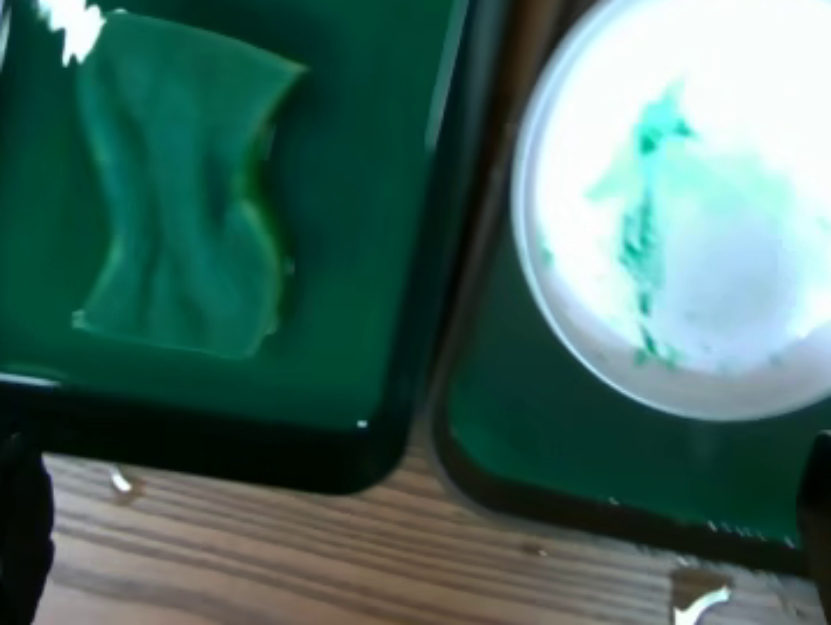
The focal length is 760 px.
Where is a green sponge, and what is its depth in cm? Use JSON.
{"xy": [184, 89], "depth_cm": 25.4}
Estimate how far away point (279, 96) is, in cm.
26.5
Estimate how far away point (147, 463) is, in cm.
27.2
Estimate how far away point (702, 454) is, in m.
0.329
